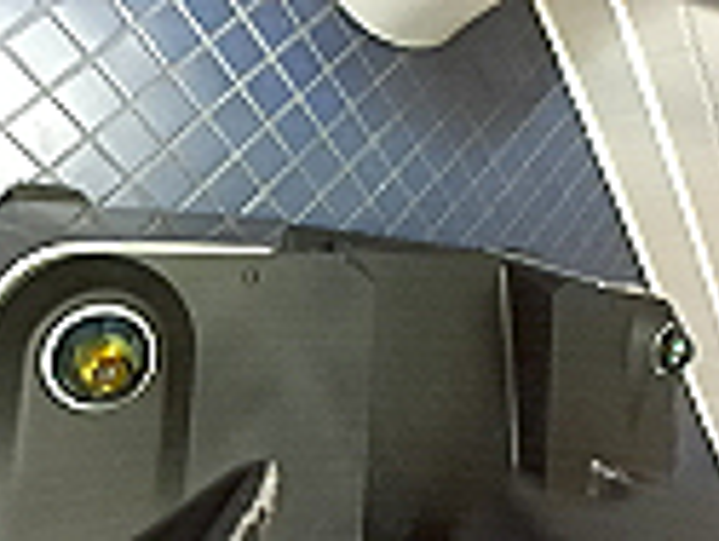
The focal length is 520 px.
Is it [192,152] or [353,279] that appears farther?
[192,152]

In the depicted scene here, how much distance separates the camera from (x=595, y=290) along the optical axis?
0.505 metres

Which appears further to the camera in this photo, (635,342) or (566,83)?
(566,83)

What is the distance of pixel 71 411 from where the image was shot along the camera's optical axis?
244 mm

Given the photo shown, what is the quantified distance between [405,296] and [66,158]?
35.4 cm

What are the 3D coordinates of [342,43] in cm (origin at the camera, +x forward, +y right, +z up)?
(64.4, -2.2, 28.1)

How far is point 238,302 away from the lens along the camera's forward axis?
31.0 centimetres

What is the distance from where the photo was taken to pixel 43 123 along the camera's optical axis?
47.9 centimetres

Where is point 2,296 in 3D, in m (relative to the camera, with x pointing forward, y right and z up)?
(0.233, -0.168, -0.012)

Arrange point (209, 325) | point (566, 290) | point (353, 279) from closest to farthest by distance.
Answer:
point (209, 325)
point (353, 279)
point (566, 290)

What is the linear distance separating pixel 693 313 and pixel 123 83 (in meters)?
1.145

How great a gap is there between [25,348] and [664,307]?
57.5cm

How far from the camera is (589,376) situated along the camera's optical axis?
0.509m

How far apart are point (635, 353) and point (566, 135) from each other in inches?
19.13

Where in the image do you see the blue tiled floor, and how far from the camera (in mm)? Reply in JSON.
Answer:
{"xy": [215, 117], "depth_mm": 567}

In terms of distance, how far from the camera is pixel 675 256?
1035 mm

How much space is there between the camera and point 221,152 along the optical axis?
57.3cm

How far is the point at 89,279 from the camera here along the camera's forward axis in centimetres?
25.0
